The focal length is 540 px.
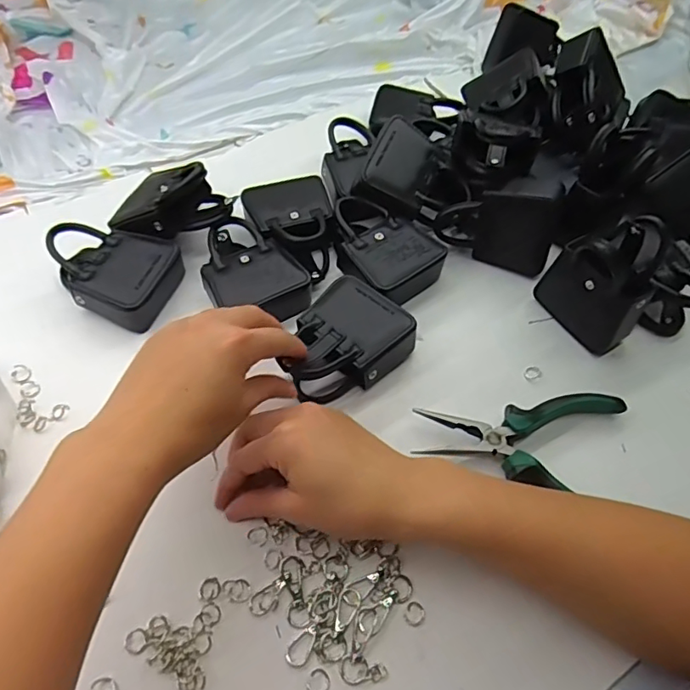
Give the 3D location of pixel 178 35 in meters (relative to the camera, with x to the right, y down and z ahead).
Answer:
(-0.213, -0.396, 0.690)

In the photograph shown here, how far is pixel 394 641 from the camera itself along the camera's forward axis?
12.46 inches

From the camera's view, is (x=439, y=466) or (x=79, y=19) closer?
(x=439, y=466)

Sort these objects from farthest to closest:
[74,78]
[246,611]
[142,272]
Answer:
1. [74,78]
2. [142,272]
3. [246,611]

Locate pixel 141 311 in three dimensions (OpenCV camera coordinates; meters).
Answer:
(-0.156, -0.026, 0.415)

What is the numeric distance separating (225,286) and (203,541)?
18.7cm

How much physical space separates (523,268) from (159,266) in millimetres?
310

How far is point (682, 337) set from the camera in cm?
44.4

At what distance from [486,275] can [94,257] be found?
1.083 feet

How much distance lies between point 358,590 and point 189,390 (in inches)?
6.30

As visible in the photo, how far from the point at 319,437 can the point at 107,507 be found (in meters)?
0.118

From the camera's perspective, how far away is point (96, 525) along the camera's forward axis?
23.7 cm

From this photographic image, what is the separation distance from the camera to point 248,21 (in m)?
0.691

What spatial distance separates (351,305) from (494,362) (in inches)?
5.03

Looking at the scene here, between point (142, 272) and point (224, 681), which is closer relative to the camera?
point (224, 681)

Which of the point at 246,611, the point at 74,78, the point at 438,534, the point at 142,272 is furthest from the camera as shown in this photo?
the point at 74,78

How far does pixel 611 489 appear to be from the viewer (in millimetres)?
402

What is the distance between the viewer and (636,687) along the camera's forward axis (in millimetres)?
305

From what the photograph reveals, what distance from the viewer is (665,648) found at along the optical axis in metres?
0.291

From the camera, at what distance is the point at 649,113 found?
1.707 ft

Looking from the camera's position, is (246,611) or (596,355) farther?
(596,355)

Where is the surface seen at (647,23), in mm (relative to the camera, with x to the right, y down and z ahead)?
(402, -427, 717)

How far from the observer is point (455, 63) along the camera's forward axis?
671 millimetres
